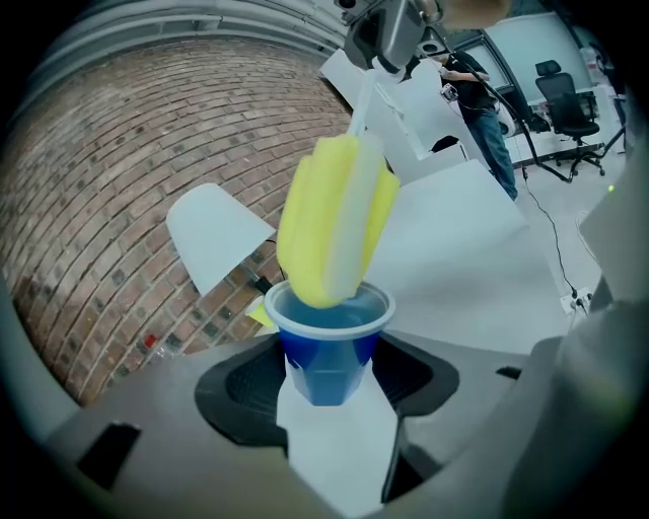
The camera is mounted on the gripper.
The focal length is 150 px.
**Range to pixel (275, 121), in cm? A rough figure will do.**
58 centimeters

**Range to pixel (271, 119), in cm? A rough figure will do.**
57 centimeters

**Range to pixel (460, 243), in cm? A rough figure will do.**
23 centimeters

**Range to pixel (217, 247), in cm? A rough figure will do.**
23 centimeters

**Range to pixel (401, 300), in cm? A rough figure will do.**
23 centimeters

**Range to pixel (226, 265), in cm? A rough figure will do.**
23 centimeters

